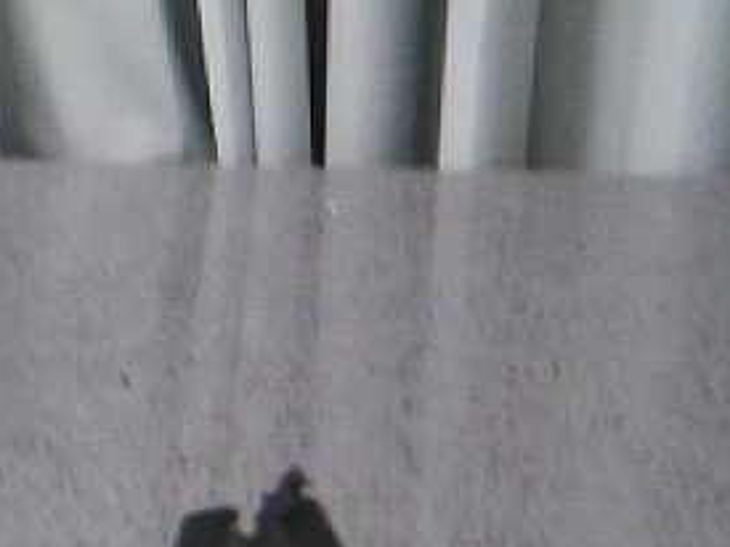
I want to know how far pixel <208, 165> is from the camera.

65.7 cm.

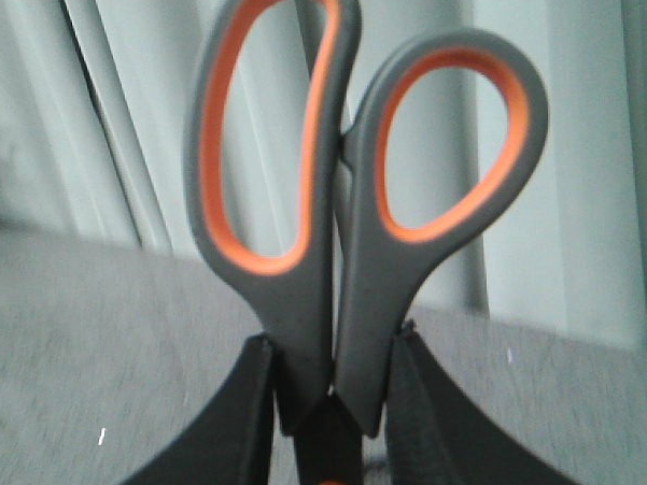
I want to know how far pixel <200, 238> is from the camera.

11.2 cm.

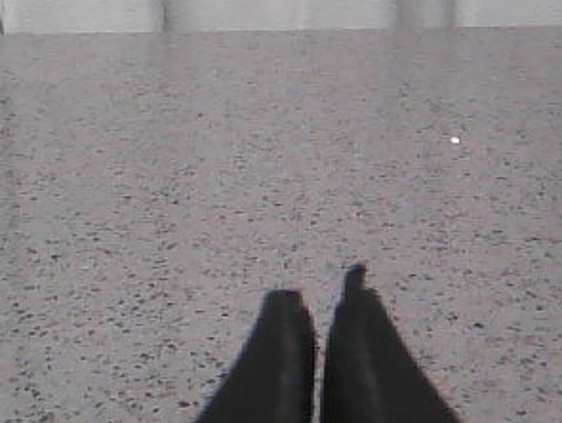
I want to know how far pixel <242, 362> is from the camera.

9.6 cm.

